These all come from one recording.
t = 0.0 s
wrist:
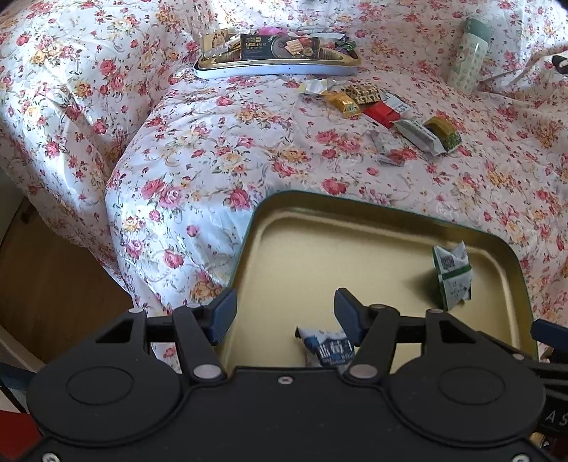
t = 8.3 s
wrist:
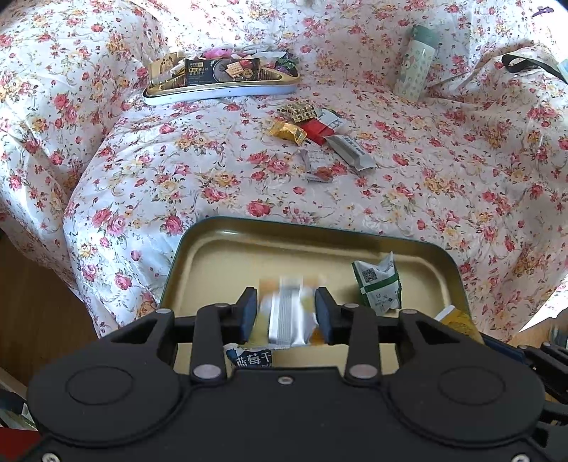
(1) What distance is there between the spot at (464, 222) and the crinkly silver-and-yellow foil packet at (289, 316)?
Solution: That's roughly 0.308 meters.
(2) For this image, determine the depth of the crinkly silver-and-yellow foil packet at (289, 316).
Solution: I'd say 0.135 meters.
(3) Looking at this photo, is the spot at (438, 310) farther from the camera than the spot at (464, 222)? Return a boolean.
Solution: false
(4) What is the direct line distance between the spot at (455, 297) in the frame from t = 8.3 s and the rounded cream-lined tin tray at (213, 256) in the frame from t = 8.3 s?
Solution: Approximately 0.277 meters.
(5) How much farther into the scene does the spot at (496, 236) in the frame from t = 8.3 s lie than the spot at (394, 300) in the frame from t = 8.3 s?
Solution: Around 0.043 meters deeper.
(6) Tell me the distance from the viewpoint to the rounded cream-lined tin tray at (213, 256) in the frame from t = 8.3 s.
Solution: It's about 0.272 meters away.
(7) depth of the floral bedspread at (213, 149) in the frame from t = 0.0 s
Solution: About 0.306 meters.
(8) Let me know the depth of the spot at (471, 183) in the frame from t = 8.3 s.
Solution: The depth is 0.356 meters.
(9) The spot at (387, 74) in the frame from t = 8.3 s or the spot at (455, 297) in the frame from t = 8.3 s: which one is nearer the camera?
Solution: The spot at (455, 297) in the frame from t = 8.3 s is nearer.
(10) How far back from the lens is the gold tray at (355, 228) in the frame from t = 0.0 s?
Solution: I'd estimate 0.260 meters.
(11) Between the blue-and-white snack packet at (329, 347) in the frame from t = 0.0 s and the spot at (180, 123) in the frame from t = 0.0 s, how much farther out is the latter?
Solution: My estimate is 0.157 meters.
